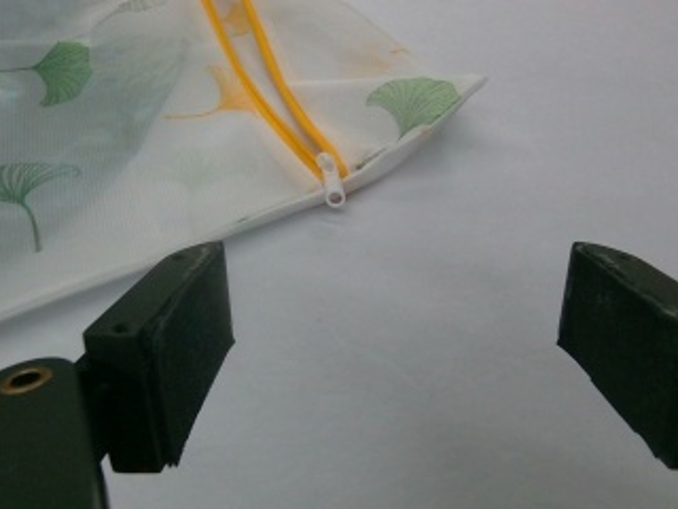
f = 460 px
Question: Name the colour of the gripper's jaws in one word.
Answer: Black

Question: Compute the depth of point (227, 168) in camera coordinates. A rough figure will do.
Answer: 9 inches

Question: Please report how much more distance separates the camera from point (289, 179) than from point (556, 401). A rough figure will do.
Answer: 3 inches

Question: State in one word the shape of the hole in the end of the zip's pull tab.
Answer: Round

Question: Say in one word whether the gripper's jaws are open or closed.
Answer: Open

